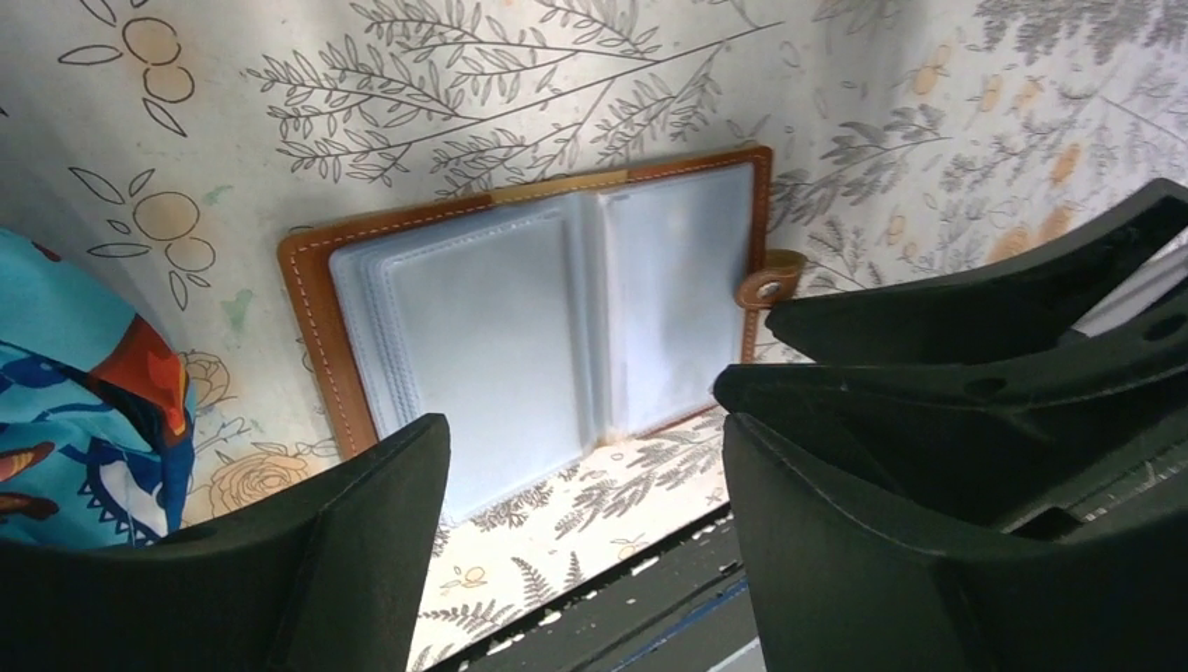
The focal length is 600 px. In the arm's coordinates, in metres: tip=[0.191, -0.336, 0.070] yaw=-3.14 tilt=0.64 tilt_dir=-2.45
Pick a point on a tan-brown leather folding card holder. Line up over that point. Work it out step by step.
Tan-brown leather folding card holder: pixel (547, 322)
Spot straight below the gripper: (511, 339)
Gap right in the image ≈ 0.012 m
Gap up in the image ≈ 0.004 m
Image right, in the arm's axes = (cos(yaw), sin(yaw)) = (cos(-3.14), sin(-3.14)) = (-1.000, -0.002)
Image up, in the arm's axes = (-sin(yaw), cos(yaw)) = (0.002, -1.000)
Move = gap right · image right + gap up · image up = 0.012 · (-1.000, -0.002) + 0.004 · (0.002, -1.000) = (-0.012, -0.004) m
New position = tip + move = (0.191, -0.336) + (-0.012, -0.004) = (0.179, -0.340) m
Distance to move = √((-0.012)² + (-0.004)²) = 0.013 m
Lined up before moving (within 0.02 m)? 0.013 < 0.02, so yes
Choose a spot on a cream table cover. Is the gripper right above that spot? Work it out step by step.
Cream table cover: pixel (420, 84)
Spot straight below the gripper: (511, 339)
Gap right in the image ≈ -0.016 m
Gap up in the image ≈ 0.074 m
Image right, in the arm's axes = (cos(yaw), sin(yaw)) = (cos(-3.14), sin(-3.14)) = (-1.000, -0.002)
Image up, in the arm's axes = (-sin(yaw), cos(yaw)) = (0.002, -1.000)
Move = gap right · image right + gap up · image up = -0.016 · (-1.000, -0.002) + 0.074 · (0.002, -1.000) = (0.016, -0.074) m
New position = tip + move = (0.191, -0.336) + (0.016, -0.074) = (0.207, -0.410) m
Distance to move = √(0.016² + (-0.074)²) = 0.076 m
Lined up (within 0.02 m)? 0.076 ≥ 0.02, so no
